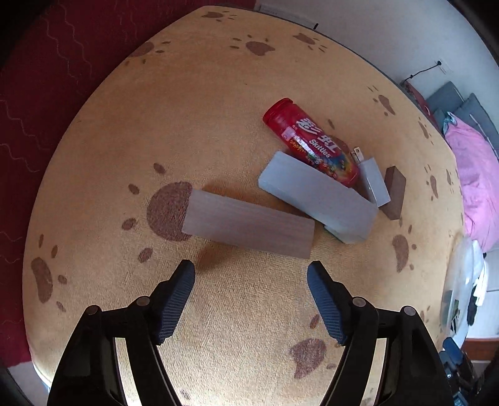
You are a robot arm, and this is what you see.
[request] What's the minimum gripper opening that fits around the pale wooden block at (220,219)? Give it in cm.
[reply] 2.9
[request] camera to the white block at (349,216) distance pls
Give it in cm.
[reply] 12.1
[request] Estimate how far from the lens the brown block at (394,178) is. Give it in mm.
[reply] 169
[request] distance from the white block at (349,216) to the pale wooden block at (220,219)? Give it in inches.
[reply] 3.4
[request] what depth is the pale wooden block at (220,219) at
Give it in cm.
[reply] 12.3
